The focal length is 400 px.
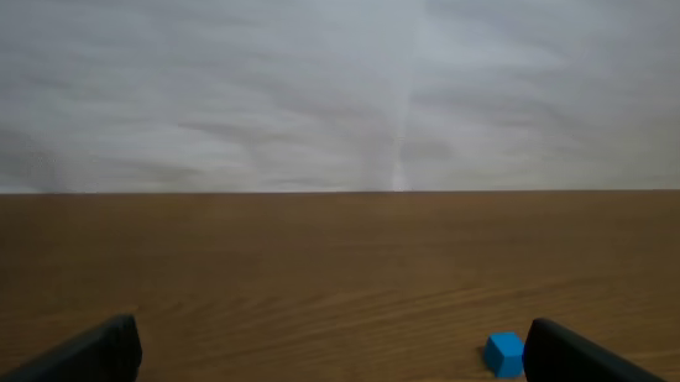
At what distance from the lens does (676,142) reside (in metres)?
0.805

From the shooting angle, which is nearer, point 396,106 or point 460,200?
point 396,106

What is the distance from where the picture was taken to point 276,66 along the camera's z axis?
58.3cm

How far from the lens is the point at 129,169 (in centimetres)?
60.0

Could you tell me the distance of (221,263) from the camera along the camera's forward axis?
1.549 ft

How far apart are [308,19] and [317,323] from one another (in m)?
0.411

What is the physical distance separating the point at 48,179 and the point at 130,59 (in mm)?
223

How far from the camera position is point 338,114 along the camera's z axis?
63.3 centimetres

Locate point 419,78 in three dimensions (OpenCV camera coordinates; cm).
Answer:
(12.5, -17.7, 63.6)

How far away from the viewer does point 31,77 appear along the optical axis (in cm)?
52.1

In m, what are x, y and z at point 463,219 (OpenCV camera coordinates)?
(0.195, 0.045, 0.644)

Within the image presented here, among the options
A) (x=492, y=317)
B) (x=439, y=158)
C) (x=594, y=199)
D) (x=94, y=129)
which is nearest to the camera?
(x=492, y=317)

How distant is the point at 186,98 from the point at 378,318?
40.8 centimetres

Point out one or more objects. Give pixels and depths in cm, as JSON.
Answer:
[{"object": "white backdrop", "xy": [313, 71], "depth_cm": 59.7}]

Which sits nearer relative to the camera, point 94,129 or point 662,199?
point 94,129

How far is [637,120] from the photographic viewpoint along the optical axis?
2.499ft

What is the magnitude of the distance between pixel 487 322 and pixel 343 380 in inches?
6.98

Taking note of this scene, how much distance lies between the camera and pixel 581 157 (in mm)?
770
